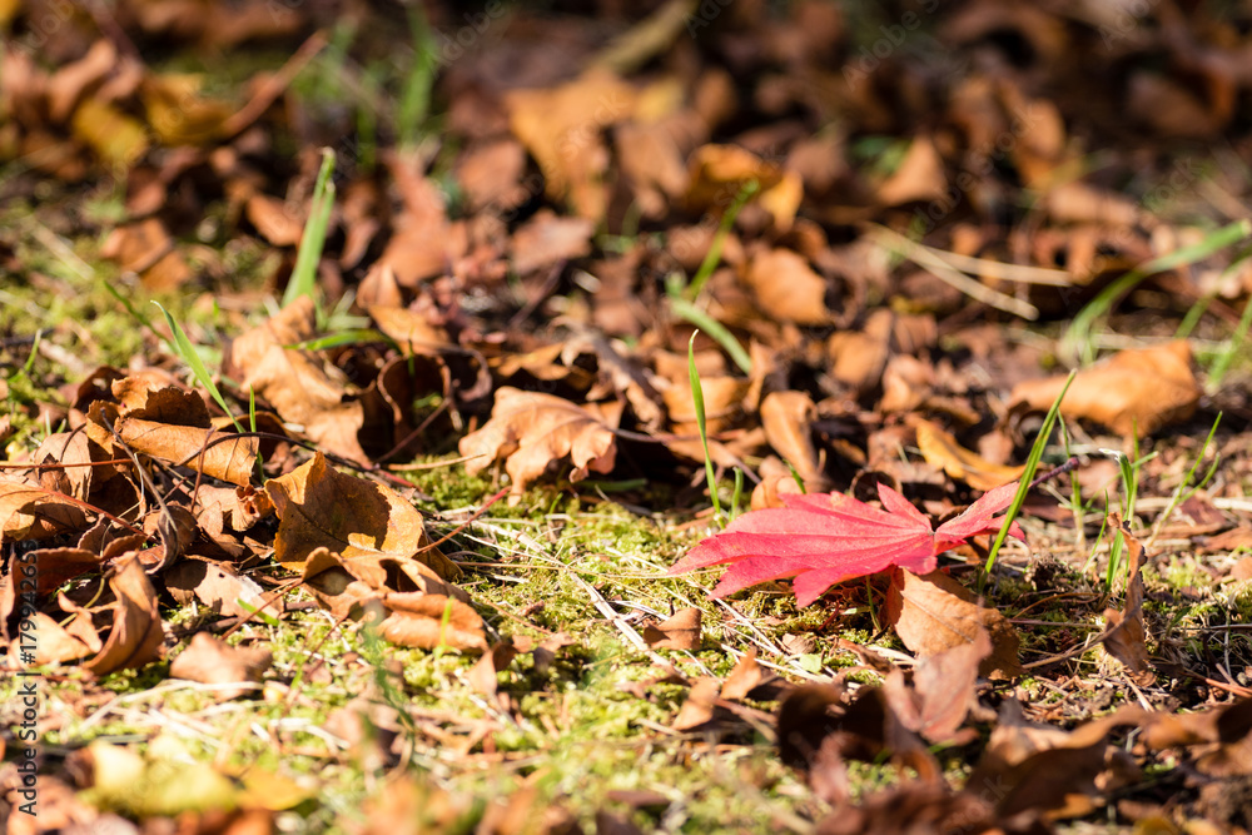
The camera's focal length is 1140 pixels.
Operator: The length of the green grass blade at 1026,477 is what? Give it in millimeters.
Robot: ~44 millimeters
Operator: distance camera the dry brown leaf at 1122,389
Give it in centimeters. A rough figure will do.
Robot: ~27 centimeters
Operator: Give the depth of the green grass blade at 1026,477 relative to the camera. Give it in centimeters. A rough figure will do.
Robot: ~21 centimeters
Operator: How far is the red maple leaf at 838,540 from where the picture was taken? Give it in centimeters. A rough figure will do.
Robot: ~21 centimeters
